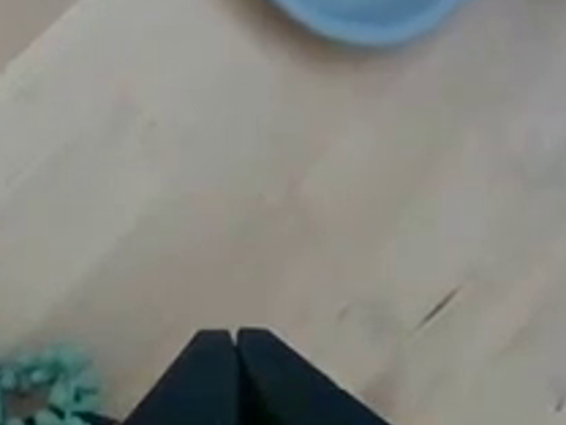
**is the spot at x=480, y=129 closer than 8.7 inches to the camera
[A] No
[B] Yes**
A

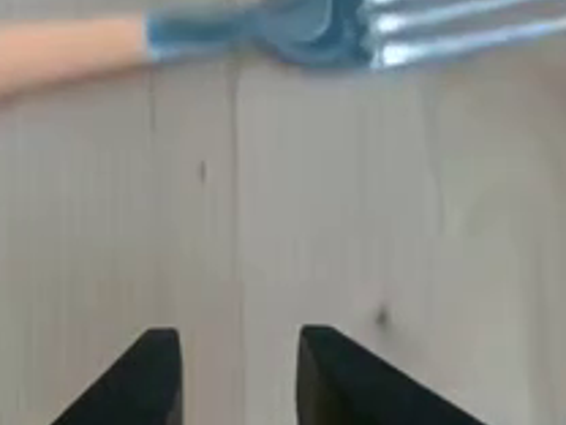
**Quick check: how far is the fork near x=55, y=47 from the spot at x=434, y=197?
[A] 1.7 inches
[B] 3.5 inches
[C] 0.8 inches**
B

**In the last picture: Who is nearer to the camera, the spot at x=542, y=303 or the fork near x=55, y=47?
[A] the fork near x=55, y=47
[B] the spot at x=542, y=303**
A

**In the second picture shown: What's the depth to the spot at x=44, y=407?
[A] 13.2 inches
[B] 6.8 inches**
B

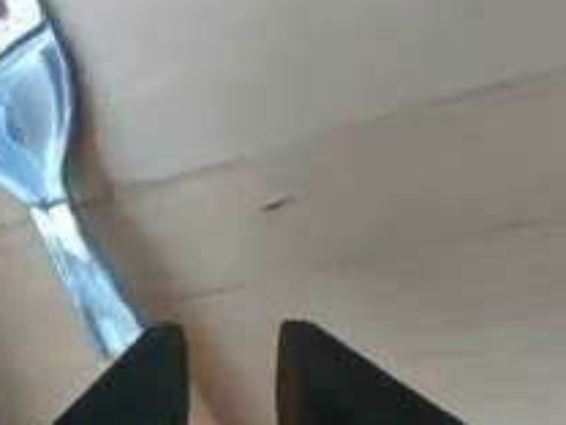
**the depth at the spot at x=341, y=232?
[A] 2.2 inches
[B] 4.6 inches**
B

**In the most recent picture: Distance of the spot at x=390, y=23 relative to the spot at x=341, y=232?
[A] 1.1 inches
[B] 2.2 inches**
A

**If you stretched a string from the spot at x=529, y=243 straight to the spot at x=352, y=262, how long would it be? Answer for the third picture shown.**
0.9 inches

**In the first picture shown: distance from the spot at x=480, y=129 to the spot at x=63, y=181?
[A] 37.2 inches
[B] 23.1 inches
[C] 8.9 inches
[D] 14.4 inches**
C

